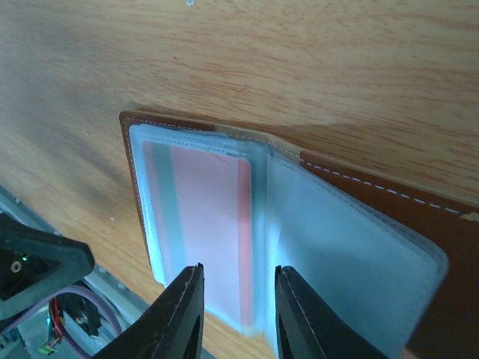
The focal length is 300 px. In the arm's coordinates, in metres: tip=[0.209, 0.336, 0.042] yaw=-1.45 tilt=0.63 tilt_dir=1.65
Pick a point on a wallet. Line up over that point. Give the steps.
Wallet: at (242, 202)
Where the gripper would land: (273, 247)
Offset right in the picture ≈ -0.012 m
Offset up in the picture ≈ 0.017 m
Picture right, in the arm's axes = (cos(yaw), sin(yaw)) = (cos(-1.45), sin(-1.45)) = (0.121, -0.993)
Picture up, in the arm's axes = (-sin(yaw), cos(yaw)) = (0.993, 0.121)
Move = offset right · picture right + offset up · picture up = -0.012 · (0.121, -0.993) + 0.017 · (0.993, 0.121) = (0.015, 0.014) m
Goal = tip + move = (0.209, 0.336) + (0.015, 0.014) = (0.224, 0.350) m
Length of the move = √(0.015² + 0.014²) = 0.021 m
Already lined up (within 0.02 m)? 0.021 ≥ 0.02, so no
